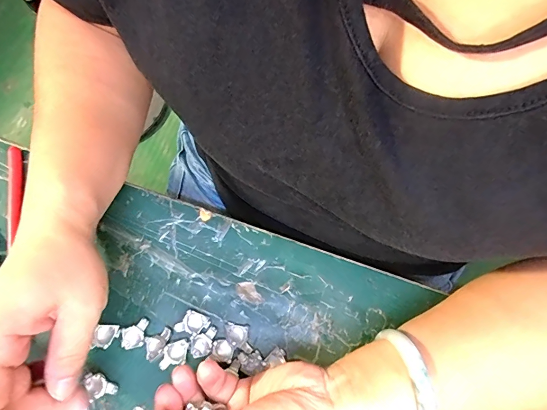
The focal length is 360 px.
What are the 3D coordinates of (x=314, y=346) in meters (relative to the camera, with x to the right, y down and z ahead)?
(0.029, 0.104, 0.264)

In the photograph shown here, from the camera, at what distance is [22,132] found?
1.016 m

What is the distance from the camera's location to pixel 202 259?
271 millimetres

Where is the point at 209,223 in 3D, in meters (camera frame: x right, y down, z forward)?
(-0.051, 0.015, 0.277)

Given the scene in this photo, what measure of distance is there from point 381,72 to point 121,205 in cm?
20.9

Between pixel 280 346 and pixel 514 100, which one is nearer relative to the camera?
pixel 514 100

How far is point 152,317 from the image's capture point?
0.850 feet

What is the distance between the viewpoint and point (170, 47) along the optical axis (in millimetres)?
198

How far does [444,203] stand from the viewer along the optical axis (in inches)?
7.28

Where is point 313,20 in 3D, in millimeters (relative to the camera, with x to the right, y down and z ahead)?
(17, -80, 161)

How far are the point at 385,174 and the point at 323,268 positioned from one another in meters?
0.115

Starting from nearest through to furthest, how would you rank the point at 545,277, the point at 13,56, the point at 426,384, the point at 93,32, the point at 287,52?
the point at 287,52
the point at 426,384
the point at 545,277
the point at 93,32
the point at 13,56

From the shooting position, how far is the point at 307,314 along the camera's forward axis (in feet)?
0.875

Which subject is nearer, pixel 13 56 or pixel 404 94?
pixel 404 94

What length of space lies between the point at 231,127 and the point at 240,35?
2.02 inches

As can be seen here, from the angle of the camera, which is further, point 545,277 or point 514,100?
point 545,277

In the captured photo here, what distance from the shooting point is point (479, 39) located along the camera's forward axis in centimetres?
15.2

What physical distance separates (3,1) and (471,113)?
1.539m

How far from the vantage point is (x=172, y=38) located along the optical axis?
7.65 inches

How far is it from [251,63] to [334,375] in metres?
0.177

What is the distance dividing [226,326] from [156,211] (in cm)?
10.3

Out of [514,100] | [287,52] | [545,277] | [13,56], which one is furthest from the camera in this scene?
[13,56]

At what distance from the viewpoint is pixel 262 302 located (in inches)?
10.50
